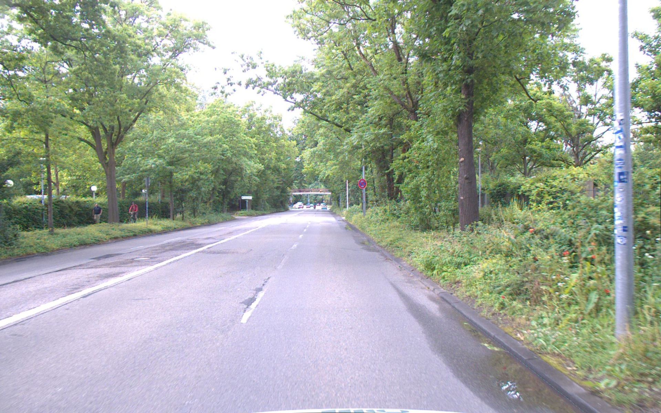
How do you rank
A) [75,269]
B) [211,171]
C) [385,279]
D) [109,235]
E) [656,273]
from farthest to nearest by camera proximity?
[211,171]
[109,235]
[75,269]
[385,279]
[656,273]

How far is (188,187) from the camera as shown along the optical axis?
150ft

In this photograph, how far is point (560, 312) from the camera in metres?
6.11

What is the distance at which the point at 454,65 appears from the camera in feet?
38.4

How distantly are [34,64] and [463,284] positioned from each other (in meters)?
20.8

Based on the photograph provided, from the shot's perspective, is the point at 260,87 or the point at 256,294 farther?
the point at 260,87

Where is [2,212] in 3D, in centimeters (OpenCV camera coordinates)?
(-1128, 32, 1883)

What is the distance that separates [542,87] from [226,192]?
1433 inches

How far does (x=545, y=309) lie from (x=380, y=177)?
90.5 feet

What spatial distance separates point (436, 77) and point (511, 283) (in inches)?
254

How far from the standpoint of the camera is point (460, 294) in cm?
877

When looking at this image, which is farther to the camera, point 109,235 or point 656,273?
point 109,235

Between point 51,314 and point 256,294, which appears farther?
point 256,294

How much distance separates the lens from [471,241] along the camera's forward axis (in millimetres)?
10733

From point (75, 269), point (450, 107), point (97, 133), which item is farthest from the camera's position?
point (97, 133)

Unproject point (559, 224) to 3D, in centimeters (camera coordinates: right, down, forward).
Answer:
(306, 28, 760)

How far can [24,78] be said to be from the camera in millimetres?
22792

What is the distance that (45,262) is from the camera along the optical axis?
661 inches

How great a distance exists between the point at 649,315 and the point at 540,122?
109ft

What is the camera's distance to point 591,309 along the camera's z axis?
20.2 feet

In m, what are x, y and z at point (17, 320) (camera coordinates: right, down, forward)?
(-4.15, 1.46, 7.23)

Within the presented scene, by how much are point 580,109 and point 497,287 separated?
25.5 m

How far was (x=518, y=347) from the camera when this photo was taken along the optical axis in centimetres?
581
